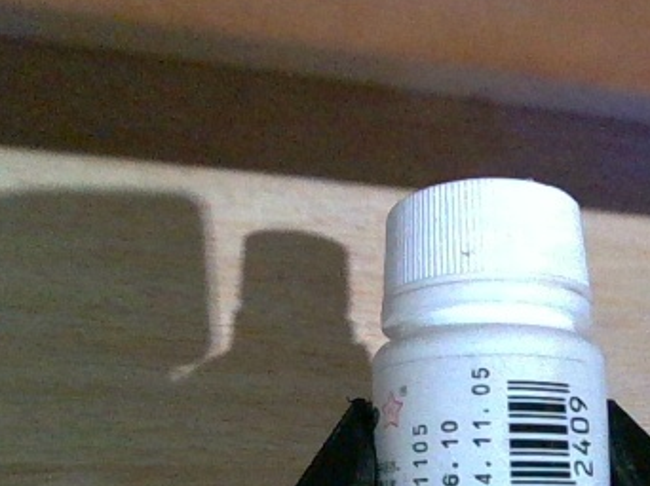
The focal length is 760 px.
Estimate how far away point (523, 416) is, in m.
0.081
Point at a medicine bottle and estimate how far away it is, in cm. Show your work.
Location: (485, 445)
Endpoints: (375, 439), (609, 439)
Size in pixels = 609 - 375 = 234 px
Physical size ~ 2.7 cm
Distance = focal length * physical size / size in pixels = 760 * 2.7 / 234 = 8.8 cm
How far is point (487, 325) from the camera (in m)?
0.086
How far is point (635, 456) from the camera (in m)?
0.085
